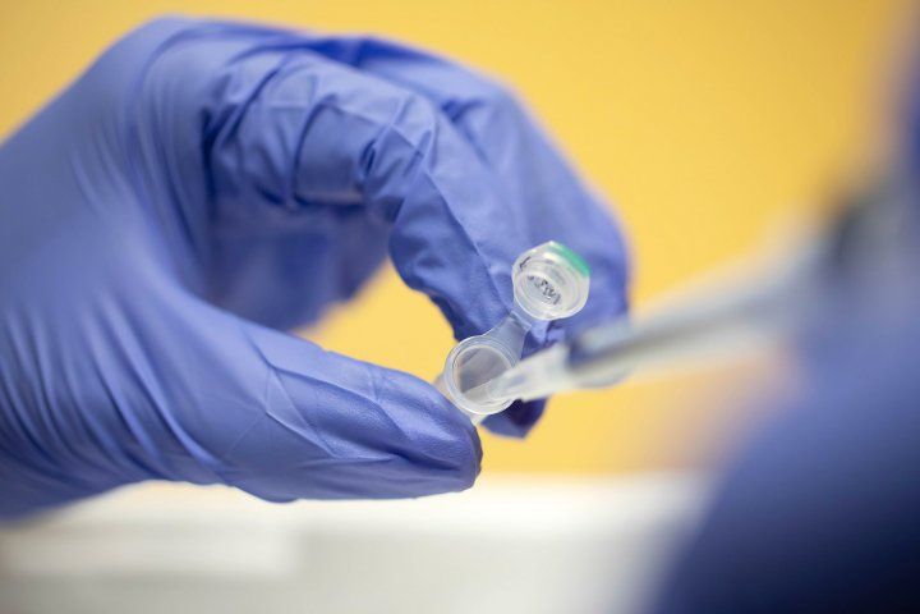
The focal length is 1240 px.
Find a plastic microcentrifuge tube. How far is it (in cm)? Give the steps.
Pixel: (505, 342)
Endpoints: (454, 403), (574, 252)
Size in pixels = sqrt((574 - 454)^2 + (403 - 252)^2) = 193 px
Actual size ≈ 3.6 cm
Depth = focal length * actual size / size in pixels = 1240 * 3.6 / 193 = 23.1 cm
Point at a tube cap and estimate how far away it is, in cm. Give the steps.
Pixel: (551, 282)
Endpoints: (513, 267), (587, 296)
Size in pixels = sqrt((587 - 513)^2 + (296 - 267)^2) = 79 px
Actual size ≈ 1.4 cm
Depth = focal length * actual size / size in pixels = 1240 * 1.4 / 79 = 22.0 cm
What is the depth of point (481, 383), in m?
0.238
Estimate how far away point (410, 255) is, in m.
0.256
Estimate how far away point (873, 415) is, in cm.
16.2
